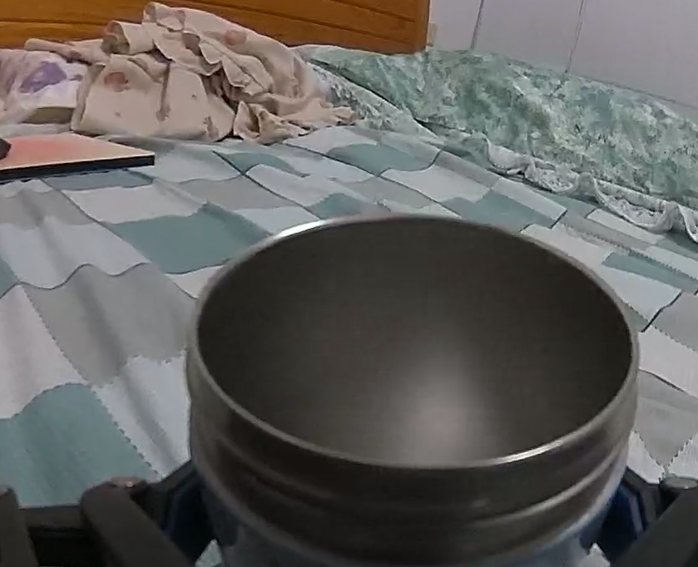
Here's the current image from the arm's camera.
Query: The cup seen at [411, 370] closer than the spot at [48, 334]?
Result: yes
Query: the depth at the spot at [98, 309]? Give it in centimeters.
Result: 29.3
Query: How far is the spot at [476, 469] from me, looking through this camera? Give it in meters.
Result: 0.075
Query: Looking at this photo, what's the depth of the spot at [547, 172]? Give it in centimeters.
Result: 91.8
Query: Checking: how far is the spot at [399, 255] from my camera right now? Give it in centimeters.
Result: 12.7
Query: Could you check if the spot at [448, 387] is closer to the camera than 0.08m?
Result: no
